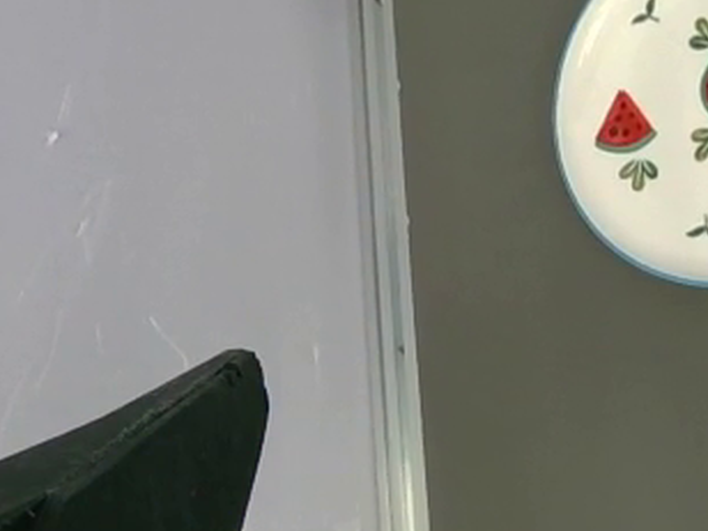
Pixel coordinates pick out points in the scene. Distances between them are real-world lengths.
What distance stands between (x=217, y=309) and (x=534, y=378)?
0.666 ft

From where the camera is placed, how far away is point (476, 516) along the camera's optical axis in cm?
53.8

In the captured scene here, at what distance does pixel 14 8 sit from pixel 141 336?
0.625 feet

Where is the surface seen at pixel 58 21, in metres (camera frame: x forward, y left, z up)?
(0.535, 0.162, 0.136)

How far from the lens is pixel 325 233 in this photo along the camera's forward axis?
0.660 metres

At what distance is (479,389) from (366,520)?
0.513 feet

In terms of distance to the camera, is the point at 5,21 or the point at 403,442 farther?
the point at 403,442

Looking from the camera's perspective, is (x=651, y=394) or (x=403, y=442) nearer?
(x=651, y=394)

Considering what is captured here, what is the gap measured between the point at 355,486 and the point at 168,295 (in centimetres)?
19.3

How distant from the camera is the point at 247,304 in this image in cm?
60.1

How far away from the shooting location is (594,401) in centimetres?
49.0

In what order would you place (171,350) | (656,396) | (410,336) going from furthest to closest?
(410,336) > (171,350) > (656,396)

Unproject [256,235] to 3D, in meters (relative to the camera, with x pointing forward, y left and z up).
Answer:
(0.616, 0.062, 0.020)

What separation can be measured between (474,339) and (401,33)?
220 millimetres

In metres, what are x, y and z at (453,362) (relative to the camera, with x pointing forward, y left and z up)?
(0.561, -0.063, -0.060)

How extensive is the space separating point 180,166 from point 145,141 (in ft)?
0.087

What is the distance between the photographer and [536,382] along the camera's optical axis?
0.517 metres

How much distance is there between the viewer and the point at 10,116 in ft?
1.662

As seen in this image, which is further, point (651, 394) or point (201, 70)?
point (201, 70)

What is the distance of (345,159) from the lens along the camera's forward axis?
688mm

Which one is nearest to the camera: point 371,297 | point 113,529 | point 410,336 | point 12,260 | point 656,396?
point 113,529

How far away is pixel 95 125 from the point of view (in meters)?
0.542

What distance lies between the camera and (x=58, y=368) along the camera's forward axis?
1.654ft
